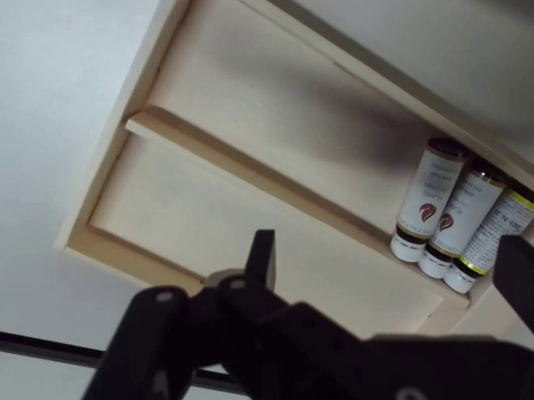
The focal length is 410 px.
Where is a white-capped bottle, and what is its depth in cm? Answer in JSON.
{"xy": [516, 208], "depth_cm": 25.1}
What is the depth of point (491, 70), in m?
0.231
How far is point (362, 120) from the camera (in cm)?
24.0
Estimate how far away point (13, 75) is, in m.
0.220
